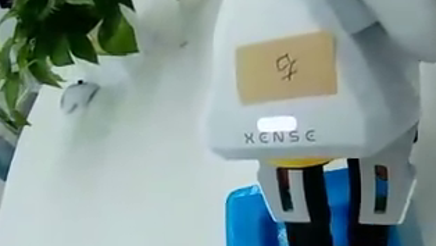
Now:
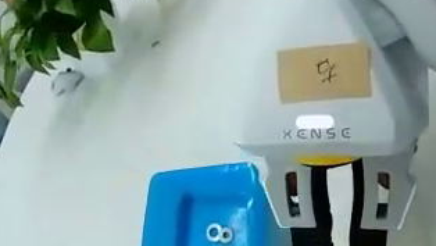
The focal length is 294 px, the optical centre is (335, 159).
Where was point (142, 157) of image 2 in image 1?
[191, 172]
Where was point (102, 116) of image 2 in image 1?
[127, 128]
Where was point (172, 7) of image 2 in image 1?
[195, 6]
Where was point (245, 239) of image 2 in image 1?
out of view
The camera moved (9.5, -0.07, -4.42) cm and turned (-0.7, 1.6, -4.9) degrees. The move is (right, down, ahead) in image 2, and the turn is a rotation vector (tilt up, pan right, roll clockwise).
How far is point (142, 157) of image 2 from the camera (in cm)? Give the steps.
Same point in image 1: (191, 172)
Lens distortion: too large to triangulate
Depth ≈ 33.8 cm
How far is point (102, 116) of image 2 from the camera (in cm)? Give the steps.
Same point in image 1: (127, 128)
Lens distortion: too large to triangulate
Depth ≈ 39.1 cm
